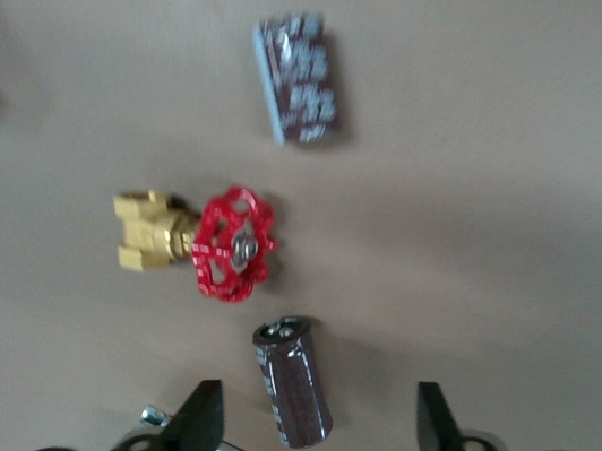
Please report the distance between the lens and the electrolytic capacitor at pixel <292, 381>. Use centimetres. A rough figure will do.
22cm.

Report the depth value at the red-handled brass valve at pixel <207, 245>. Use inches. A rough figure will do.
7in.

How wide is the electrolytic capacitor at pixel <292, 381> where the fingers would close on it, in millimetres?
27mm.

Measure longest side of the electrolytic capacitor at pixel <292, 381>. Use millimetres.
67mm.

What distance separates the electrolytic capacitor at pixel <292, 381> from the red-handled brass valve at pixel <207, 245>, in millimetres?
83mm.

